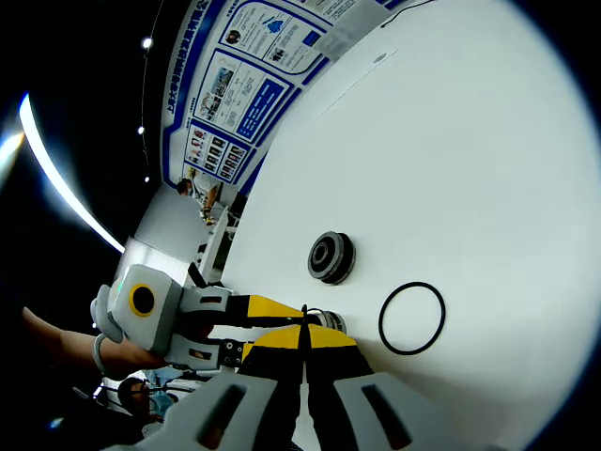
[request] Compared with the point at x=209, y=363, is the point at x=471, y=179 closer to the camera? (yes/no)
[reply] Yes.
[request] Of the two, the point at x=227, y=222 and the point at x=161, y=163, which one is farther back?
[reply] The point at x=161, y=163.
[request] Distance, the point at x=420, y=349 to the point at x=227, y=222? Answer in centimeters. Spell it out.
[reply] Two hundred twenty-seven centimetres.
[request] Estimate how far from the lens the point at x=315, y=195 is. Answer in centimeters. Spell it out.
[reply] Twenty-six centimetres.
